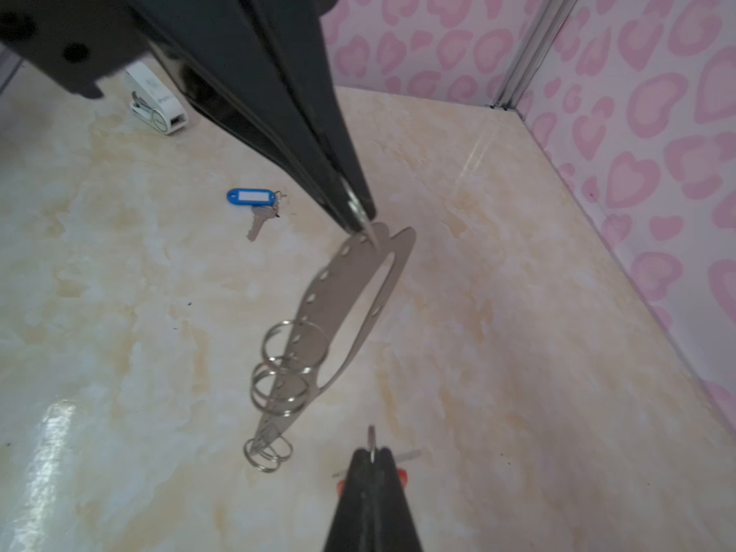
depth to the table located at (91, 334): 25.8 cm
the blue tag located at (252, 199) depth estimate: 36.2 cm
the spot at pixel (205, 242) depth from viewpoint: 32.4 cm
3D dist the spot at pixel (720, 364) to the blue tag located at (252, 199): 53.5 cm
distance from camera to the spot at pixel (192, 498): 22.0 cm
